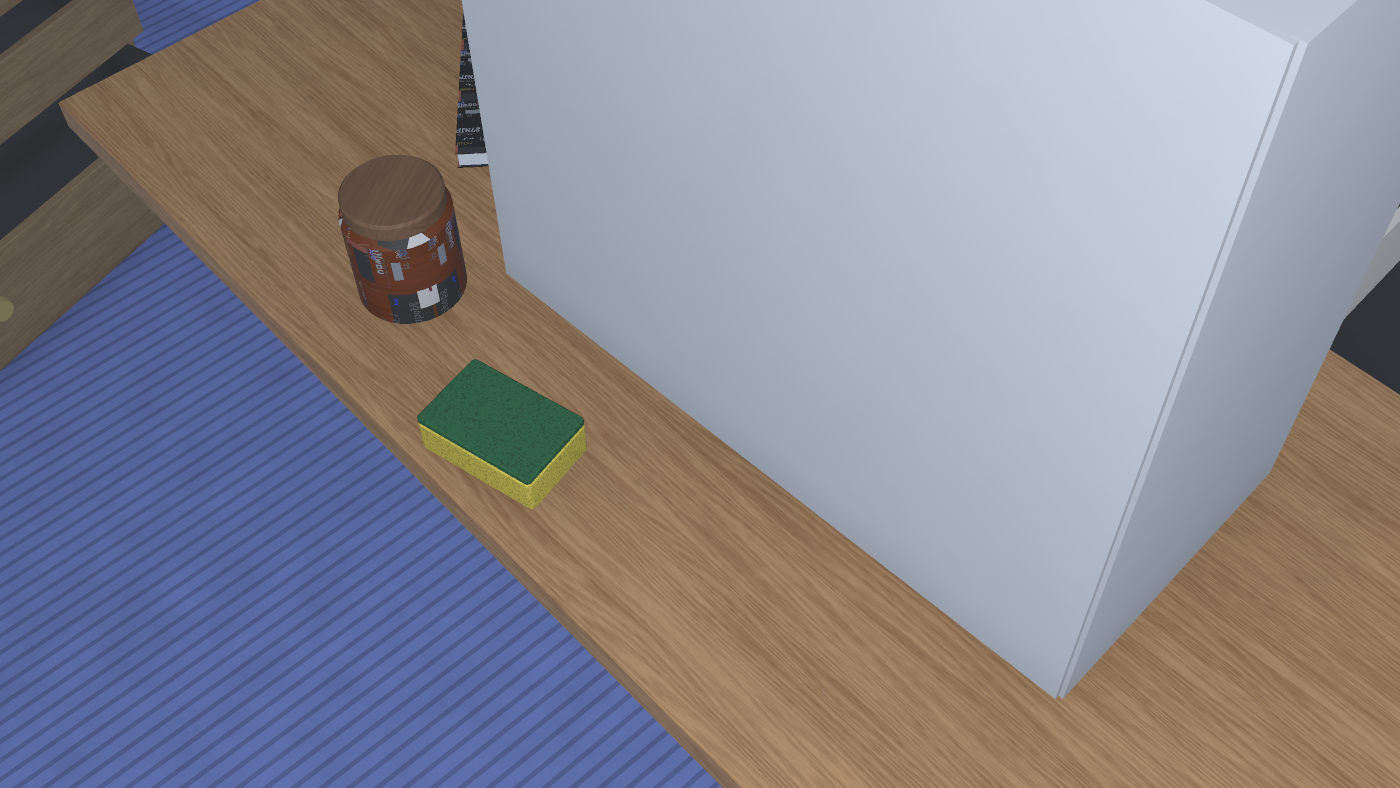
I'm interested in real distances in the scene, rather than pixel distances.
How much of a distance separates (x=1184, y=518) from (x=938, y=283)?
24.1 cm

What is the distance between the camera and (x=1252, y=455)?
95.6cm

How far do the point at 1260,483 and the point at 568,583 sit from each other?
471 millimetres

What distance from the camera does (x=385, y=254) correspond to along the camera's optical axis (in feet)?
3.524

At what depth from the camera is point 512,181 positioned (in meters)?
1.070

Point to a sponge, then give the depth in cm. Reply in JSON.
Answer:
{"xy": [503, 433], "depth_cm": 103.2}

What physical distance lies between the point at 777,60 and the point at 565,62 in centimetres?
19.5

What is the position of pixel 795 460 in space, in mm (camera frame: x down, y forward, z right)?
(44, 1009, 63)

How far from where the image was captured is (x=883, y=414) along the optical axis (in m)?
0.896

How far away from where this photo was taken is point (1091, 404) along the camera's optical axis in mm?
751

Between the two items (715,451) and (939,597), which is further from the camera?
(715,451)

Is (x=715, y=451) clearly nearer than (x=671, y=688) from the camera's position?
No

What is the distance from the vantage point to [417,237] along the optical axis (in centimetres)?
107.4

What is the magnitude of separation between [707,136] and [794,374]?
0.544ft

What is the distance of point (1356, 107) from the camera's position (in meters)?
0.653

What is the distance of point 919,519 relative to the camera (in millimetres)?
937

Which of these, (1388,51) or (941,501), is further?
(941,501)

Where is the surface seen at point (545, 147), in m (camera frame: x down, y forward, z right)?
(-0.161, 1.005, -0.101)
